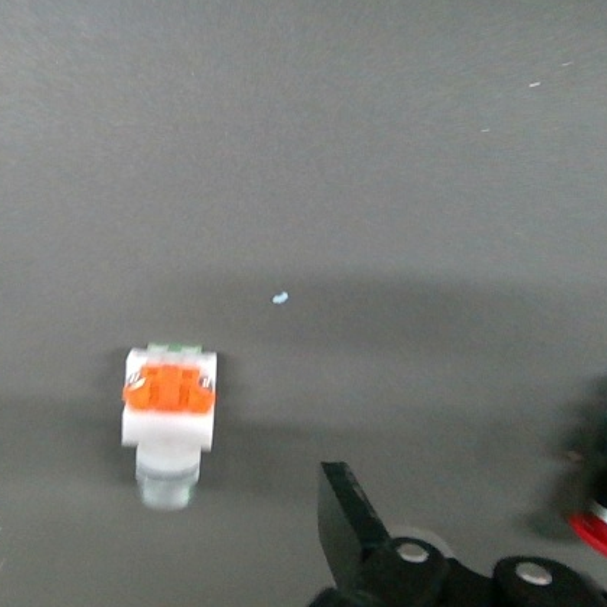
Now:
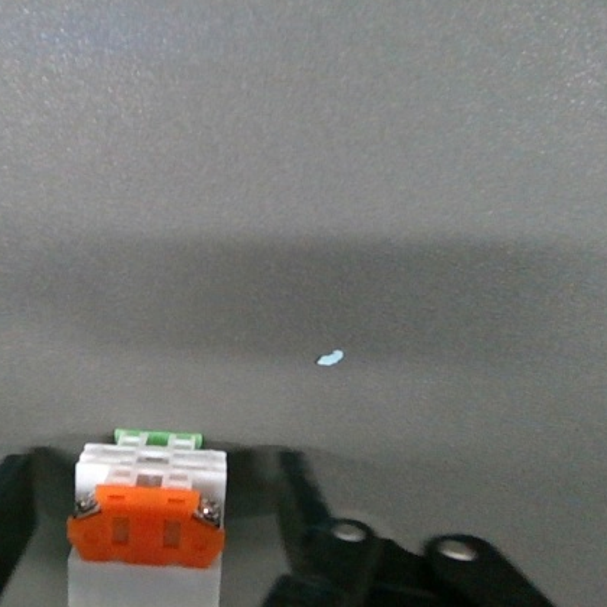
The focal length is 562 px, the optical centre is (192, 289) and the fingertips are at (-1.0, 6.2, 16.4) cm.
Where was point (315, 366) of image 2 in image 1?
[270, 303]
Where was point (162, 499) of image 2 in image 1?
[178, 373]
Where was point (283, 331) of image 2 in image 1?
[251, 281]
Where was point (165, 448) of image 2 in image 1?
[179, 352]
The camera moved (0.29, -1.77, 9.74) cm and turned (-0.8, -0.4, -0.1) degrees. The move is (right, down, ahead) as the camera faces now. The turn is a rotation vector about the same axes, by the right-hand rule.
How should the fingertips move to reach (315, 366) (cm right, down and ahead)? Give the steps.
Match in image 1: (270, 303)
Lens distortion: small
Without the rotation = (270, 303) rotated by (0.8, 0.4, 0.1) degrees = (274, 295)
Shift in y = 295 - 366 = -71 px
Pixels from centre = 295 - 289 = 6 px
Depth = (focal length · move down - pixels from centre · move ahead) / shift = (562 · (-1.77) - 6 · 9.74) / (-71) = (-994.74 - 58.44) / (-71) = -1053.18 / (-71) = 14.8 cm
Right of the camera = (x - centre x) · depth / focal length = (315 - 192) · 14.8 / 562 = 3.2 cm
Down from the camera = (y - centre y) · depth / focal length = (366 - 289) · 14.8 / 562 = 2.0 cm
From the fingertips = (right, down, depth) - fingertips = (3.2, 2.0, 14.8) - (-1.0, 6.2, 16.4) = (4.2, -4.2, -1.6) cm
Is that point where the fingertips would close? no
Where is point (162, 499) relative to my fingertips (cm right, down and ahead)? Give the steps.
Match in image 1: (178, 373)
Lens distortion: small
Without the rotation = (178, 373) rotated by (0.8, 0.4, 0.1) degrees = (182, 365)
Shift in y = 365 - 499 = -134 px
Pixels from centre = 365 - 289 = 76 px
Depth = (focal length · move down - pixels from centre · move ahead) / shift = (562 · (-1.77) - 76 · 9.74) / (-134) = (-994.74 - 740.24) / (-134) = -1734.98 / (-134) = 12.9 cm
Right of the camera = (x - centre x) · depth / focal length = (162 - 192) · 12.9 / 562 = -0.7 cm
Down from the camera = (y - centre y) · depth / focal length = (499 - 289) · 12.9 / 562 = 4.8 cm
From the fingertips = (right, down, depth) - fingertips = (-0.7, 4.8, 12.9) - (-1.0, 6.2, 16.4) = (0.3, -1.4, -3.5) cm
Is that point where the fingertips would close? maybe
